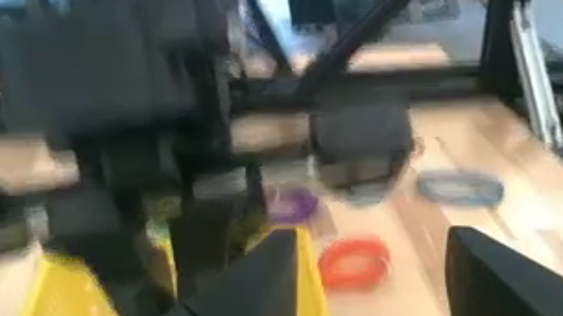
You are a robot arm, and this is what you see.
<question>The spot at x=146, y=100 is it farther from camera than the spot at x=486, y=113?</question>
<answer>No.</answer>
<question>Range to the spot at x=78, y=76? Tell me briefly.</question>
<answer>Approximately 157mm.</answer>
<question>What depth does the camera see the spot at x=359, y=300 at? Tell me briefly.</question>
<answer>About 392mm.</answer>
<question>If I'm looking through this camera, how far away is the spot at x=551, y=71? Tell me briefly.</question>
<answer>Close to 680mm.</answer>
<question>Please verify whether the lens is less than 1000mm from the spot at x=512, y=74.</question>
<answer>Yes.</answer>
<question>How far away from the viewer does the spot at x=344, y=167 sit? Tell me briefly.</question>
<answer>I'd say 207mm.</answer>
